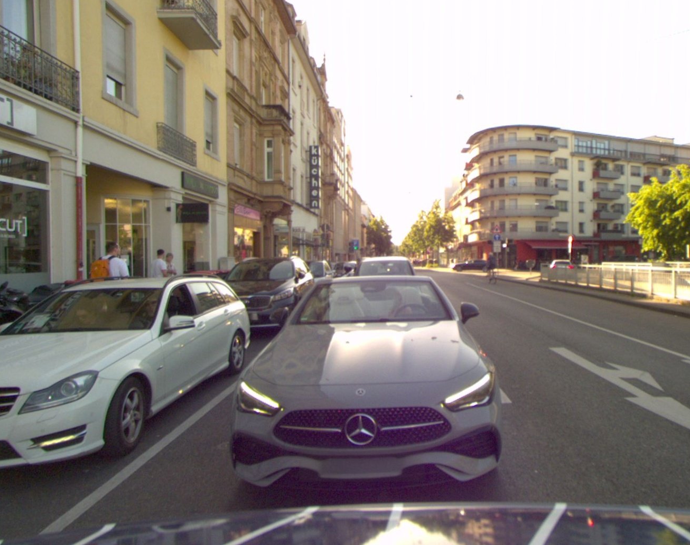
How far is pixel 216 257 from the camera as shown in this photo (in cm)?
1869

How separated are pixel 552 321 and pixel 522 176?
51622 millimetres

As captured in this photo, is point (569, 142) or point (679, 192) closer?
point (679, 192)

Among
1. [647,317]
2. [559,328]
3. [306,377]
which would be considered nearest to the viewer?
[306,377]

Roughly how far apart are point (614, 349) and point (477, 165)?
211ft

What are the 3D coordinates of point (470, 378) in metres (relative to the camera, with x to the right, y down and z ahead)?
(0.91, 0.76, 3.36)

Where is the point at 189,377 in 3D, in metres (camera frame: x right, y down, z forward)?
(-1.64, 1.14, 5.45)

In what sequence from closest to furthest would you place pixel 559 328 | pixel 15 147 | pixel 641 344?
1. pixel 641 344
2. pixel 15 147
3. pixel 559 328

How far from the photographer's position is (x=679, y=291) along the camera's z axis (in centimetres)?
1365

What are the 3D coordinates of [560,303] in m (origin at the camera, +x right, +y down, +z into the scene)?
(7.50, 1.09, 15.91)

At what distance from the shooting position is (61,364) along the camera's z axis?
4322 mm

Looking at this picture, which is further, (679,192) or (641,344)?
(679,192)

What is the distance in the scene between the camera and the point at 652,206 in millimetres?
30449

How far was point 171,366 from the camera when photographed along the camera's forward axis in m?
5.04

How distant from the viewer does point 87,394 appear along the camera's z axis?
3.91 m

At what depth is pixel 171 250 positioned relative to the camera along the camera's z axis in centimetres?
1509

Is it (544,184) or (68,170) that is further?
(544,184)

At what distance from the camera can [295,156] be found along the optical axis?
106 ft

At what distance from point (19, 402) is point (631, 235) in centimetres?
7463

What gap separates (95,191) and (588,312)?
47.4 feet

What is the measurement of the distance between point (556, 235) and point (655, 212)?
94.2 ft

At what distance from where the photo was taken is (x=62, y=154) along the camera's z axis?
1039 centimetres

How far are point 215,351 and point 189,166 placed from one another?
11147 mm
